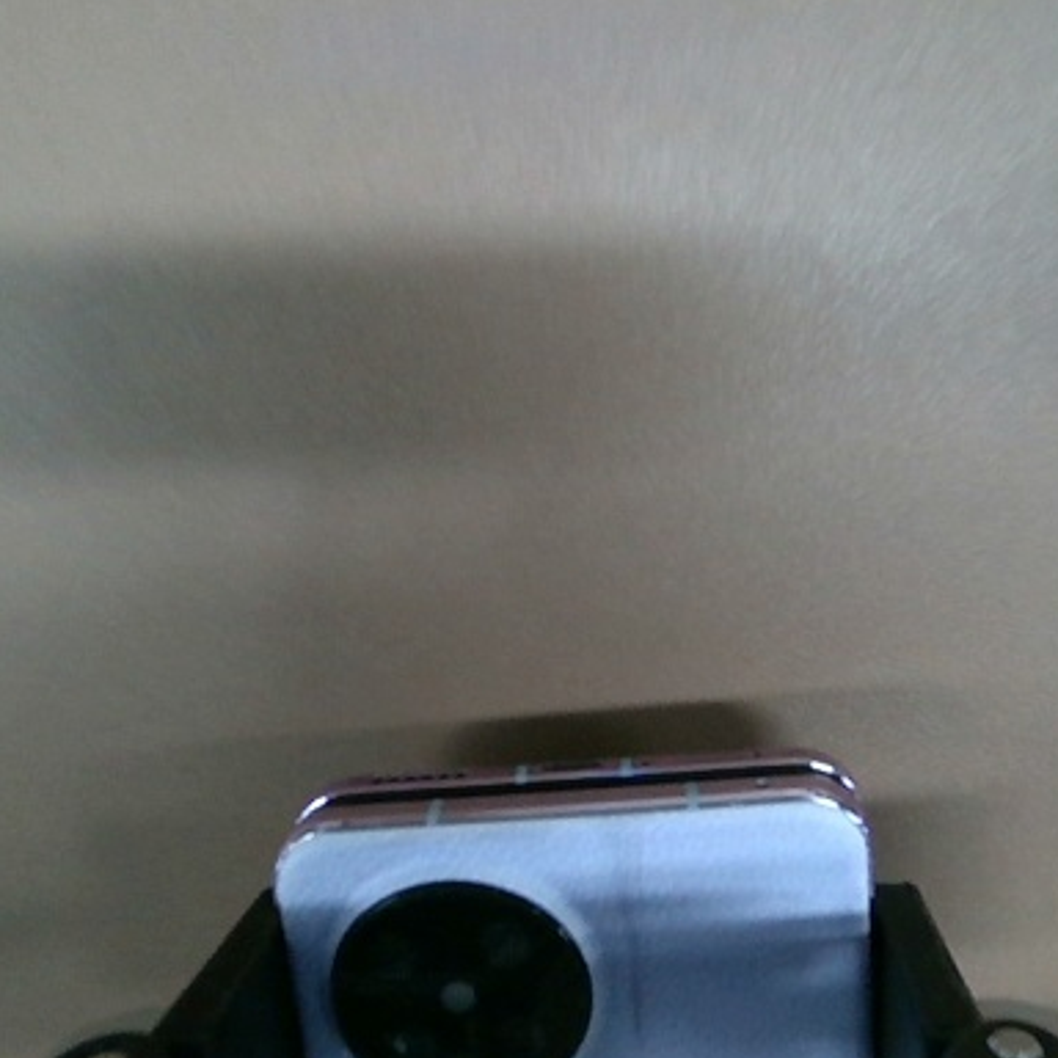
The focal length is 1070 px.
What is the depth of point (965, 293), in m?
0.150
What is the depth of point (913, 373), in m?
0.152
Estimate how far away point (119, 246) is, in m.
0.144
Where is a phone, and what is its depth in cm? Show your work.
Location: (579, 971)
Edges: (295, 979), (868, 966)
Size in the image = sqrt((868 - 295)**2 + (979 - 966)**2) = 573 px
Real size ~ 7.0 cm
Distance from the camera = focal length * real size / size in the image = 1070 * 7.0 / 573 = 13.1 cm
